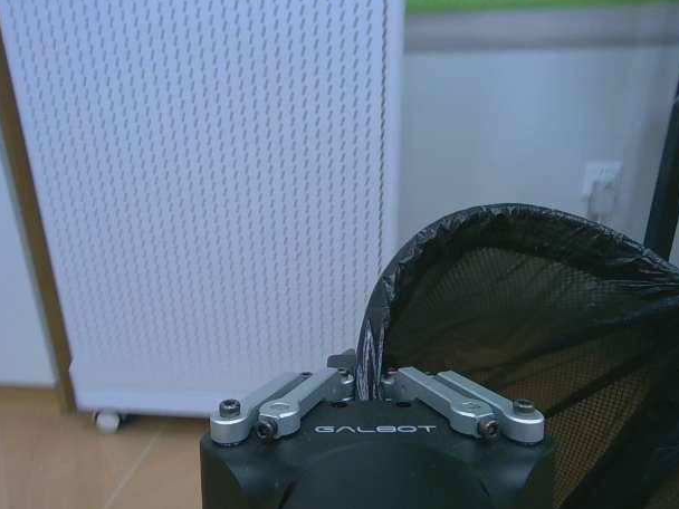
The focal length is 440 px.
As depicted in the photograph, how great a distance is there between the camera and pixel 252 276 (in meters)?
0.673

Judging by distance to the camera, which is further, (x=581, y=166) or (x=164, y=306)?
(x=581, y=166)

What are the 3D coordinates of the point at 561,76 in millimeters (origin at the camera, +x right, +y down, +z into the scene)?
(497, -400, 988)

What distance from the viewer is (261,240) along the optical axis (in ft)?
2.147

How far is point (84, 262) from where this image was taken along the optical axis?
2.280 feet

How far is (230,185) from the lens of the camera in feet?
2.082

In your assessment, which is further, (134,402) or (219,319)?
(134,402)

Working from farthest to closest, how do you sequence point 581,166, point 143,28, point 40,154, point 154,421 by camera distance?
point 581,166 → point 154,421 → point 40,154 → point 143,28

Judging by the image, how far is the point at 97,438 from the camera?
767 millimetres

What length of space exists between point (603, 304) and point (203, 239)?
54.3 centimetres

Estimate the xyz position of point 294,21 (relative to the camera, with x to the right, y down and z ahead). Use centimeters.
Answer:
(-5.8, -29.8, 56.4)

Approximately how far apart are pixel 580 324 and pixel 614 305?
22 millimetres

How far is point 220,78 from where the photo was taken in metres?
0.592

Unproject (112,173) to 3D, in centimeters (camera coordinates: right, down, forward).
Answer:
(-33.5, -11.9, 64.6)

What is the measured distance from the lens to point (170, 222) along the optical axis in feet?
2.165

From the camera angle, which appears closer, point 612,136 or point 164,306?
point 164,306

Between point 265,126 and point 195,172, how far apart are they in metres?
0.122

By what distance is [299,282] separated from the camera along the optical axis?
2.197ft

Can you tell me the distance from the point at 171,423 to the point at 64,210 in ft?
1.377

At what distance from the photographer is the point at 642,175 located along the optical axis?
3.387 ft

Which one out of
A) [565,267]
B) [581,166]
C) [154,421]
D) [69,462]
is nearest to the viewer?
[565,267]

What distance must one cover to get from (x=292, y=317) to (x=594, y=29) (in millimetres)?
900

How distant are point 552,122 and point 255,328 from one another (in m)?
0.822
